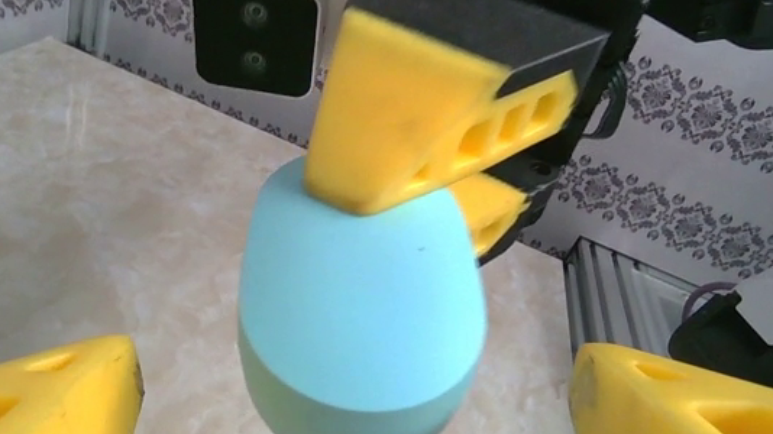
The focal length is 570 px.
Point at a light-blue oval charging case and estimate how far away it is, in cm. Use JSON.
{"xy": [364, 311], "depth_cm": 9.1}
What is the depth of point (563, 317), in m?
0.579
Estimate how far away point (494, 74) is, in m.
0.102
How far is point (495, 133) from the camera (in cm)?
11.7
